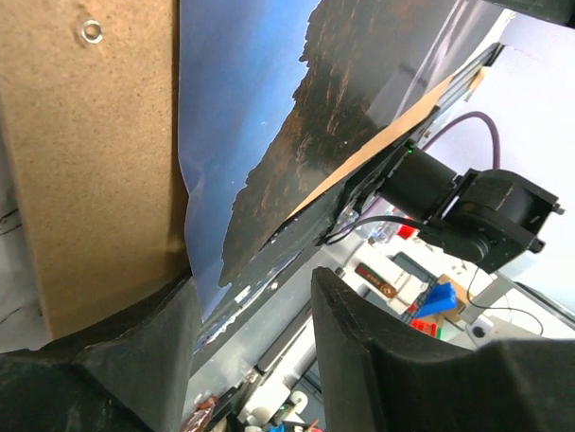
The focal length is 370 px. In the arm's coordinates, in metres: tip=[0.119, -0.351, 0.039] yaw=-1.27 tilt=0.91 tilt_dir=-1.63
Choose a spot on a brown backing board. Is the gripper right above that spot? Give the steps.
Brown backing board: pixel (86, 110)
Spot straight below the gripper: (219, 244)
Gap right in the picture: about -0.015 m
Gap up in the picture: about 0.091 m
Picture right, in the arm's axes = (cos(yaw), sin(yaw)) = (cos(-1.27), sin(-1.27)) = (0.296, -0.955)
Picture up, in the arm's axes = (-sin(yaw), cos(yaw)) = (0.955, 0.296)
Move = gap right * picture right + gap up * picture up = -0.015 * (0.296, -0.955) + 0.091 * (0.955, 0.296) = (0.082, 0.041) m
New position = tip + move = (0.119, -0.351) + (0.082, 0.041) = (0.201, -0.310) m
Length of the move = sqrt(0.082^2 + 0.041^2) = 0.092 m
Lined up (within 0.02 m)? 0.092 >= 0.02, so no
